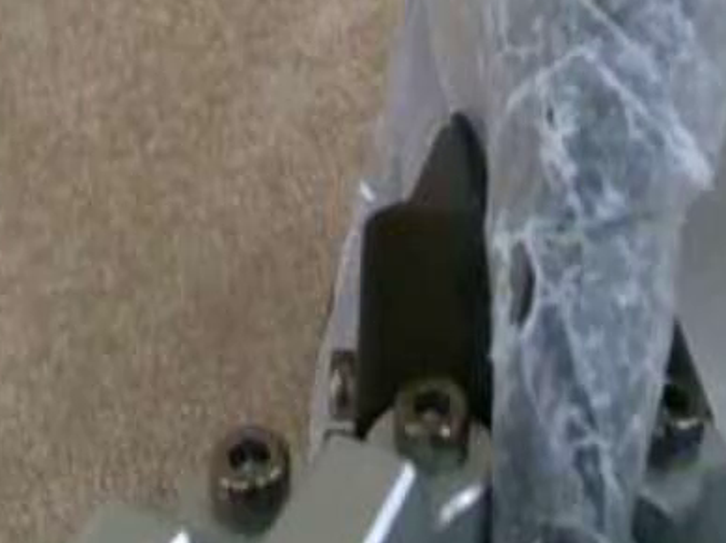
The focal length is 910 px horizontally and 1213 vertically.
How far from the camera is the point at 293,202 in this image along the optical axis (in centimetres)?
43.5

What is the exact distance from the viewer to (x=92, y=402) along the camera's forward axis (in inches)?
15.91

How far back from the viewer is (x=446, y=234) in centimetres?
12.3

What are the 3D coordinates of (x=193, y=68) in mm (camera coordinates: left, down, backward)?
(85, -78, -464)

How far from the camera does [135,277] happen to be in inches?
16.71

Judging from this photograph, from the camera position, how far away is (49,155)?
0.448 m

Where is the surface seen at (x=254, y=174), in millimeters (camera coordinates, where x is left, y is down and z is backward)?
(51, -36, -442)

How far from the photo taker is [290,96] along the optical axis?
0.457m

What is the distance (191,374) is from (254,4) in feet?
0.514

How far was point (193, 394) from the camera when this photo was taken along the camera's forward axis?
404mm

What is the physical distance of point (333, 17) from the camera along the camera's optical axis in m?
0.473

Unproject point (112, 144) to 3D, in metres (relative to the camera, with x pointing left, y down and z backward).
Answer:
(0.121, -0.047, -0.450)

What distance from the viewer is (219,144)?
1.471 ft

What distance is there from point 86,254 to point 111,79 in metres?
0.075
